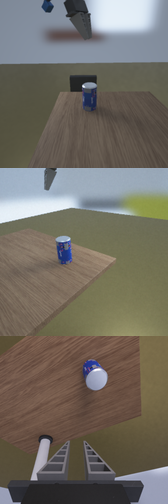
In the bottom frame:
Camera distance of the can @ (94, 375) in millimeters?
281 mm
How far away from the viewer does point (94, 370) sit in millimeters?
274 mm
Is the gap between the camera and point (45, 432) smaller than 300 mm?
No
